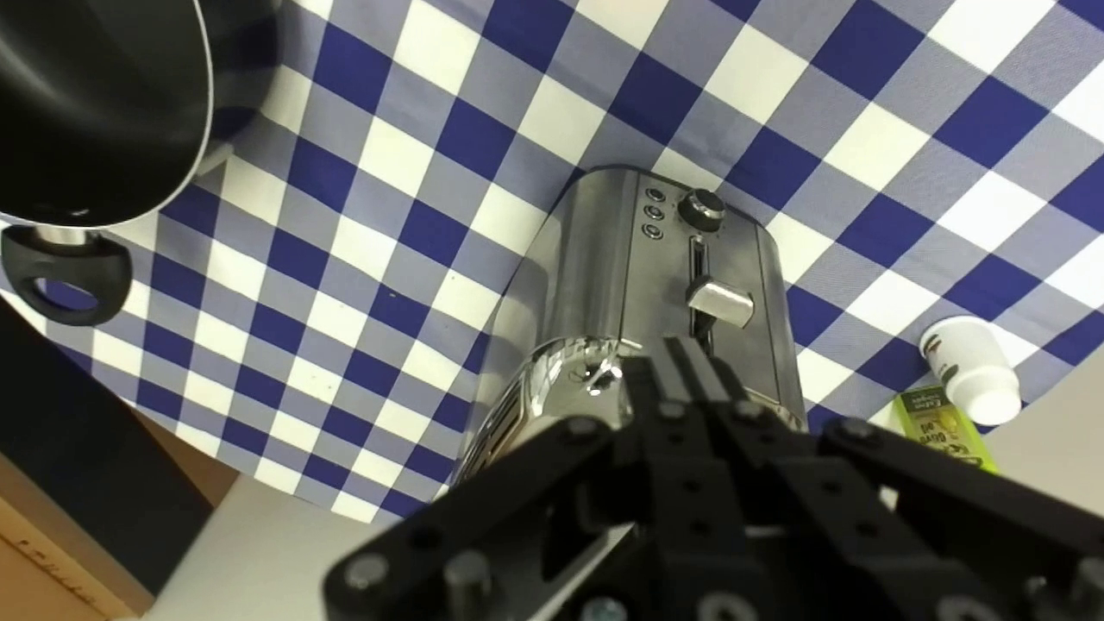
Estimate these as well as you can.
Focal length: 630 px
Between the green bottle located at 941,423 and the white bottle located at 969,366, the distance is 6.1 centimetres.
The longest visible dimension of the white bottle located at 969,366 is 7.7 centimetres.
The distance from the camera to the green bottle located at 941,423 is 45.2 centimetres.
